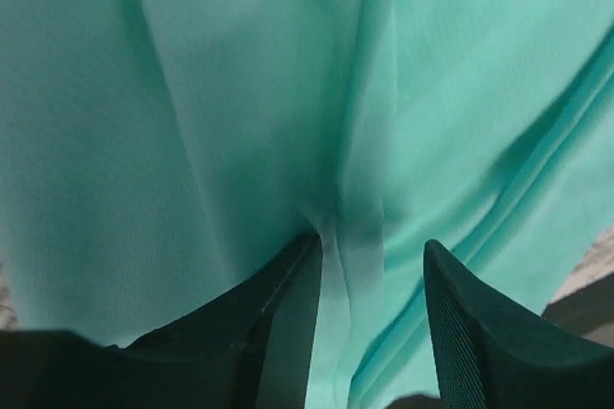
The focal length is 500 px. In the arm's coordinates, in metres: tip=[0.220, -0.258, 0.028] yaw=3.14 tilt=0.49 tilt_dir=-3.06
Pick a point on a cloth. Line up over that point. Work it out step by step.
Cloth: at (228, 66)
Going straight down, the gripper lands at: (362, 238)
Offset right in the picture ≈ -0.026 m
Offset up in the picture ≈ 0.066 m
Picture right, in the arm's axes = (cos(yaw), sin(yaw)) = (cos(3.14), sin(3.14)) = (-1.000, 0.002)
Picture up, in the arm's axes = (-sin(yaw), cos(yaw)) = (-0.002, -1.000)
Move = offset right × picture right + offset up × picture up = -0.026 × (-1.000, 0.002) + 0.066 × (-0.002, -1.000) = (0.026, -0.066) m
Goal = tip + move = (0.220, -0.258) + (0.026, -0.066) = (0.246, -0.324) m
Distance to move = √(0.026² + (-0.066)²) = 0.071 m
Lined up before the move (within 0.02 m)? 0.071 ≥ 0.02, so no
